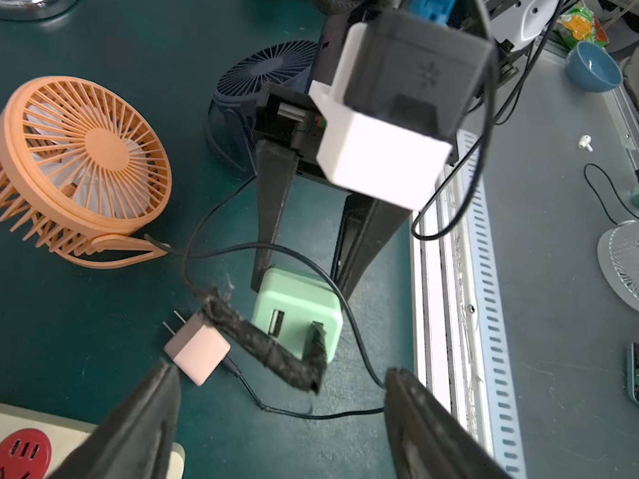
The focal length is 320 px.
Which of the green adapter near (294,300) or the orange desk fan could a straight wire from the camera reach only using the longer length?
The orange desk fan
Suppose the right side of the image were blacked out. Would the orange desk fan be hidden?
No
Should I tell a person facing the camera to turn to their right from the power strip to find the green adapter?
No
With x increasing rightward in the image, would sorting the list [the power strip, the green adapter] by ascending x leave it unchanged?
Yes
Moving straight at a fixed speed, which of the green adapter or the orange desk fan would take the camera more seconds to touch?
The orange desk fan
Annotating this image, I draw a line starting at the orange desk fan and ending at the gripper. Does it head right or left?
Right
